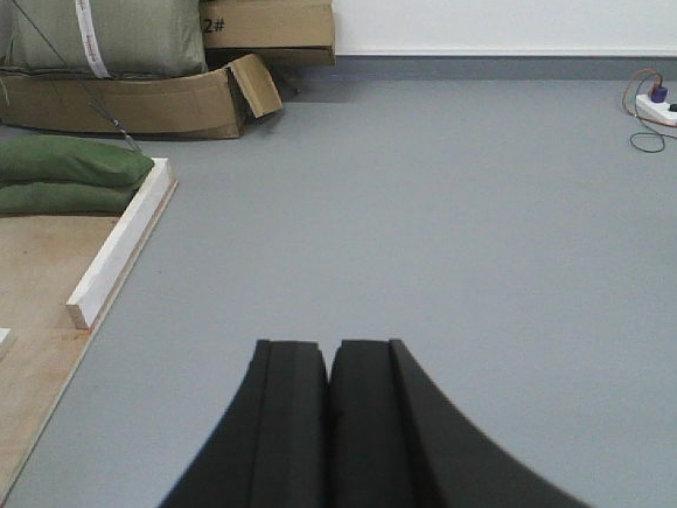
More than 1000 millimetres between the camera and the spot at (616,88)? Yes.
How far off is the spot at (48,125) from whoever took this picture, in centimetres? 215.3 centimetres.
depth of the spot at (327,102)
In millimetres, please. 2361 millimetres.
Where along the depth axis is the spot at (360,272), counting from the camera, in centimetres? 153.2 centimetres.
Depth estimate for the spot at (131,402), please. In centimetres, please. 122.4 centimetres.
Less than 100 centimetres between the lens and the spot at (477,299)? No.
